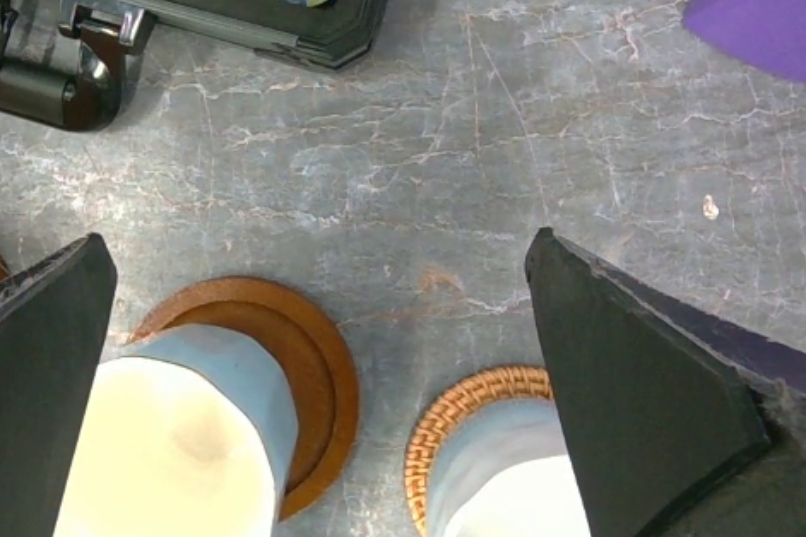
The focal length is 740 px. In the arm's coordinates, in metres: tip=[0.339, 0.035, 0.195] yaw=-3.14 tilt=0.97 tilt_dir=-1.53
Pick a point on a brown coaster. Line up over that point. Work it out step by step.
Brown coaster: at (252, 306)
Spot straight below the gripper: (350, 240)
Offset right in the picture ≈ -0.043 m
Offset up in the picture ≈ -0.029 m
Picture right, in the arm's axes = (cos(yaw), sin(yaw)) = (cos(-3.14), sin(-3.14)) = (-1.000, -0.002)
Picture up, in the arm's axes = (-sin(yaw), cos(yaw)) = (0.002, -1.000)
Move = offset right · picture right + offset up · picture up = -0.043 · (-1.000, -0.002) + (-0.029) · (0.002, -1.000) = (0.043, 0.029) m
Target = tip + move = (0.339, 0.035) + (0.043, 0.029) = (0.382, 0.064) m
Distance to move = √(0.043² + 0.029²) = 0.052 m
Lined up already (within 0.02 m)? 0.052 ≥ 0.02, so no
